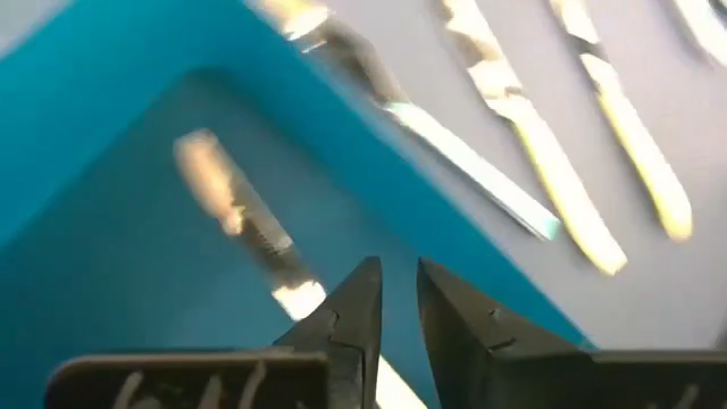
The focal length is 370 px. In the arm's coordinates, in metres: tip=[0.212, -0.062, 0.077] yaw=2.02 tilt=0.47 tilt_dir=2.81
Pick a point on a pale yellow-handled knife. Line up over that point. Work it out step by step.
Pale yellow-handled knife: pixel (662, 183)
Spot straight below the gripper: (334, 243)
Gap right in the picture ~ 0.221 m
Gap up in the picture ~ 0.032 m
Picture right, in the arm's axes = (cos(yaw), sin(yaw)) = (cos(2.02), sin(2.02)) = (-0.434, 0.901)
Picture up, in the arm's axes = (-sin(yaw), cos(yaw)) = (-0.901, -0.434)
Move = gap right * picture right + gap up * picture up = 0.221 * (-0.434, 0.901) + 0.032 * (-0.901, -0.434) = (-0.125, 0.185) m
Goal = tip + move = (0.212, -0.062) + (-0.125, 0.185) = (0.087, 0.123) m
Distance to move = sqrt((-0.125)**2 + 0.185**2) = 0.223 m
Lined up to begin with (within 0.02 m)? 0.223 >= 0.02, so no
